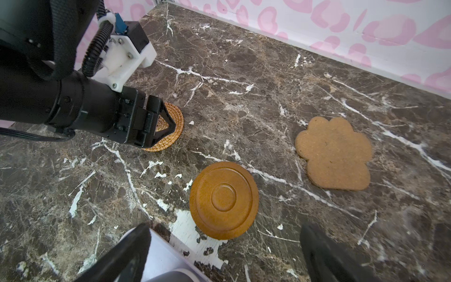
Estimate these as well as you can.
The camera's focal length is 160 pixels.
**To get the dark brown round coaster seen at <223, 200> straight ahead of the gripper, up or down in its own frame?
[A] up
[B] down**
B

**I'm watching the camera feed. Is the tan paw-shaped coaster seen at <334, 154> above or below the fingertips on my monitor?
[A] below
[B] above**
B

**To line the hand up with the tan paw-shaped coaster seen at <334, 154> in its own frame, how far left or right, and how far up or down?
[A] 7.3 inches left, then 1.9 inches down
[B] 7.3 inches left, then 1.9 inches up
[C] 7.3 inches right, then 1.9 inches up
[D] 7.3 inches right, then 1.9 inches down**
D

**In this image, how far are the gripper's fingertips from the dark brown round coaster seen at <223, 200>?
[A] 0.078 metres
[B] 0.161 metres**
B

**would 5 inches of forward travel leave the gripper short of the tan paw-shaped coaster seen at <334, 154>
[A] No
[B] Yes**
B

